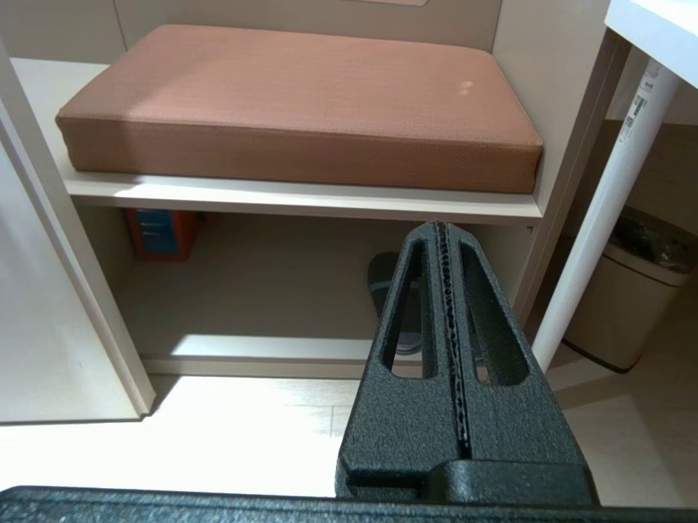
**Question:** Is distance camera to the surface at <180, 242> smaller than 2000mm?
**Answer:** Yes.

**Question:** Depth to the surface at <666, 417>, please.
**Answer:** Looks like 85.8cm.

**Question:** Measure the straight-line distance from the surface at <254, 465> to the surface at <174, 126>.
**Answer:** 55.3cm or so.

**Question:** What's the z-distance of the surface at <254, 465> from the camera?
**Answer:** I'd say 80.6cm.

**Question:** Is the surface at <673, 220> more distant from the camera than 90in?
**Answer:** No.

